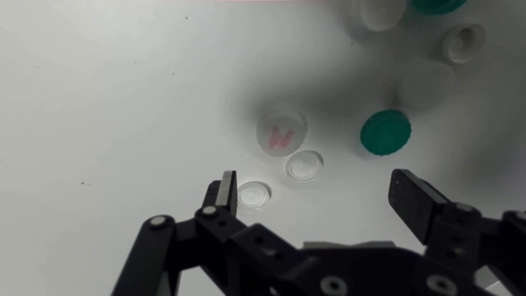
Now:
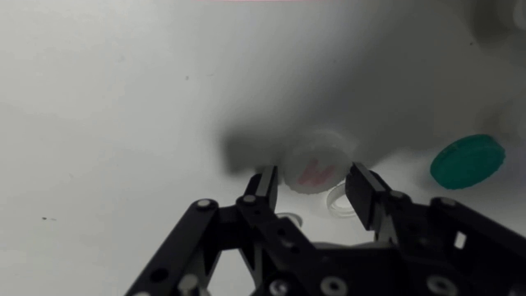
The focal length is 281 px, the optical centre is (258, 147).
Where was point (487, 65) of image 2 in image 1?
[371, 57]
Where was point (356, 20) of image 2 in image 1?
[272, 33]
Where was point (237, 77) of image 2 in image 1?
[204, 72]
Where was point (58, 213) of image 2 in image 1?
[92, 179]
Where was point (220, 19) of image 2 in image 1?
[190, 37]
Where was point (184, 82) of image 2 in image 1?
[172, 77]
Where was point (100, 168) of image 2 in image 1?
[121, 140]
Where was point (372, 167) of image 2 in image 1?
[314, 139]
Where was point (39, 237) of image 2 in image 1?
[78, 200]
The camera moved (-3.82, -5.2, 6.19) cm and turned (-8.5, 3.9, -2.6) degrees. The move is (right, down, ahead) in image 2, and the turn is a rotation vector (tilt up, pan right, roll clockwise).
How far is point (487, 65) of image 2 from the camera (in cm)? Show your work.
In image 1: (371, 57)
Lens distortion: small
Corrected for the turn = (371, 57) rotated by (8.5, -3.9, 2.6) degrees = (360, 17)
Disparity in x = 360 - 487 = -127 px
Pixels from centre = 360 - 258 = 102 px
Depth = (focal length · move right - pixels from centre · move ahead) / disparity = (281 · (-3.82) - 102 · 6.19) / (-127) = (-1073.42 - 631.38) / (-127) = -1704.8 / (-127) = 13.4 cm
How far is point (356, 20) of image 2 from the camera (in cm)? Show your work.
In image 1: (272, 33)
Lens distortion: small
Corrected for the turn = (272, 33) rotated by (8.5, -3.9, 2.6) degrees = (260, -18)
Disparity in x = 260 - 356 = -96 px
Pixels from centre = 260 - 258 = 2 px
Depth = (focal length · move right - pixels from centre · move ahead) / disparity = (281 · (-3.82) - 2 · 6.19) / (-96) = (-1073.42 - 12.38) / (-96) = -1085.8 / (-96) = 11.3 cm
